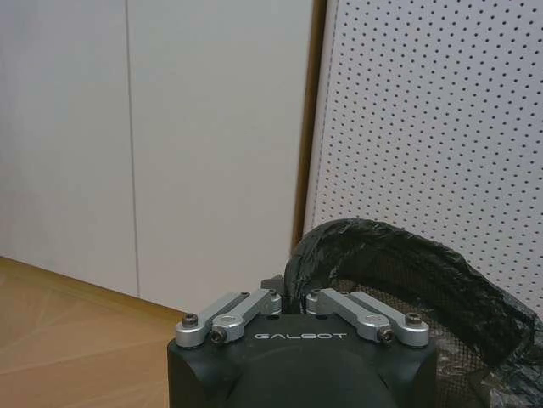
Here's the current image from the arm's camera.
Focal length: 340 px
1. How far does the camera sit from the spot at column 370, row 99?
A. 288 mm B. 1145 mm C. 574 mm D. 144 mm
C
2. Which is further off, the spot at column 516, row 34 or the spot at column 198, row 189?
A. the spot at column 516, row 34 B. the spot at column 198, row 189
B
3. If I'm looking through this camera, how far away is the spot at column 303, row 114?
A. 418 mm B. 606 mm C. 289 mm D. 877 mm
B
4. For this image, determine the depth of the spot at column 198, row 253.
A. 434 mm B. 753 mm
B
5. Distance of the spot at column 252, row 279 from the lens?
A. 720 mm B. 3119 mm C. 1498 mm
A
